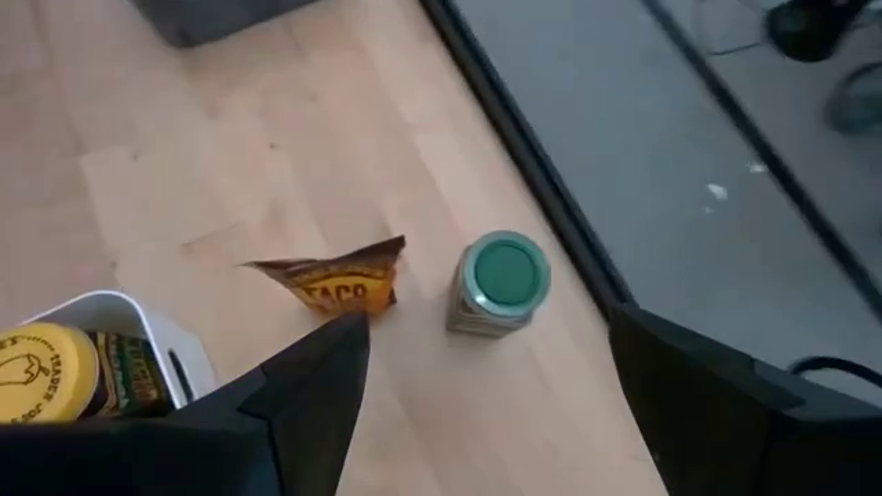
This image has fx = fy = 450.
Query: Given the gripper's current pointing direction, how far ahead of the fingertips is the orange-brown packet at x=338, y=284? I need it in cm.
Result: Something like 11.3 cm.
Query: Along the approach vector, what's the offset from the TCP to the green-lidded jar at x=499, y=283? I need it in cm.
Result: About 10.5 cm.
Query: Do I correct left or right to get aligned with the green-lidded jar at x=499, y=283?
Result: Right, judging by the image.
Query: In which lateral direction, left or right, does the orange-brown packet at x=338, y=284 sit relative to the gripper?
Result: Left, I think.
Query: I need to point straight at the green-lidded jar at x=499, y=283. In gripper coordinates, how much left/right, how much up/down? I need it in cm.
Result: Aligning the claw with the green-lidded jar at x=499, y=283 in the gripper's frame takes 1.7 cm to the right and 3.6 cm down.
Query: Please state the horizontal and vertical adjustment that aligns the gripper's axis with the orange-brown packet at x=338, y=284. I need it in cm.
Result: You'd move 6.5 cm to the left and 4.1 cm down.
